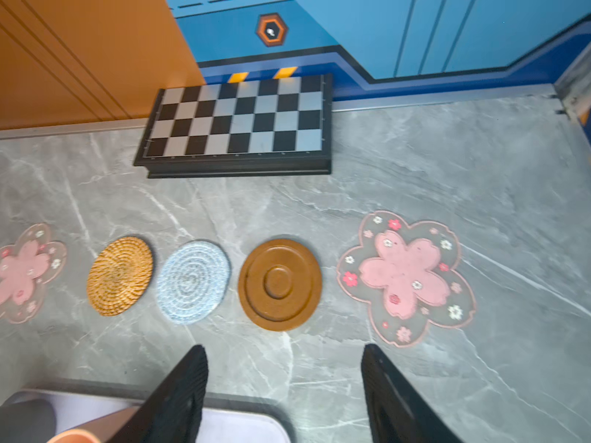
the spot at (488, 223) depth:
33 cm.
the spot at (47, 104) distance from the spot at (188, 380):
69 cm.
the spot at (47, 104) or the spot at (188, 380) farther away:
The spot at (47, 104).
sensor-to-spot at (301, 69) distance:
40 cm.
the spot at (207, 202) distance from lens:
39 cm.
